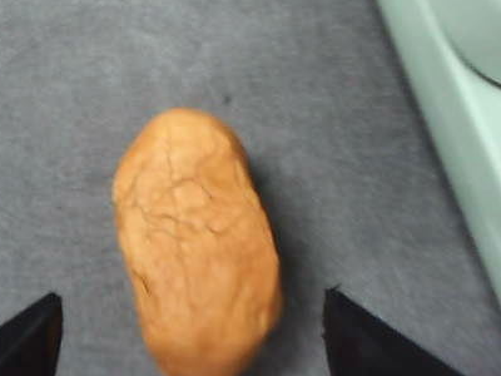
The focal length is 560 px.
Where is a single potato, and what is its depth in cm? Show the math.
Position in the image: (197, 242)
Endpoints: (125, 266), (270, 228)
Size in pixels = sqrt((270 - 125)**2 + (266 - 228)**2) = 150 px
Physical size ~ 4.7 cm
Depth = focal length * physical size / size in pixels = 560 * 4.7 / 150 = 17.5 cm
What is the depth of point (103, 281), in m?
0.215
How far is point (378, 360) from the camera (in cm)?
9.1
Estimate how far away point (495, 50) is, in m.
0.173
